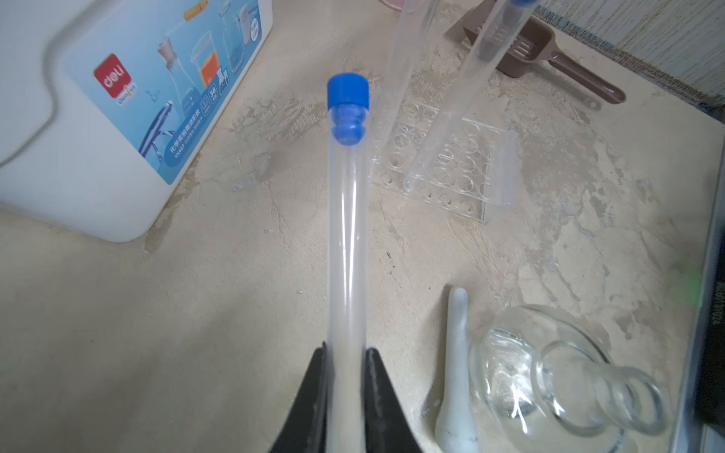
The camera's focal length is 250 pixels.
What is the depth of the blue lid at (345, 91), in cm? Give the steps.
Real size ≈ 1.5 cm
Edge pixels: (327, 91), (368, 91)
Apparent size = 368 − 327 = 41 px
Distance from the camera = focal length × real size ÷ apparent size = 250 × 1.5 ÷ 41 = 9.1 cm
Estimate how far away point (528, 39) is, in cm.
33.6
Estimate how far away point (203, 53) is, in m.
0.19
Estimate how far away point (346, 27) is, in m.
0.32
